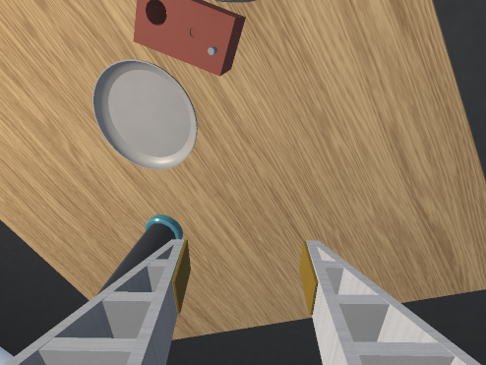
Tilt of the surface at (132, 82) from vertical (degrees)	90
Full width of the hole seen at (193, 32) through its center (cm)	1
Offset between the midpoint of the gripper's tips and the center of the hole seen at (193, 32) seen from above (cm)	15
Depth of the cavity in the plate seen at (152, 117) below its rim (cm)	2
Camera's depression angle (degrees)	57
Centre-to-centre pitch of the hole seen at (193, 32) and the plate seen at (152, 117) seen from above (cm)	19
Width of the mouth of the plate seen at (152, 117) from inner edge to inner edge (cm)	20
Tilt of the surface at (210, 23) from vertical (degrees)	90
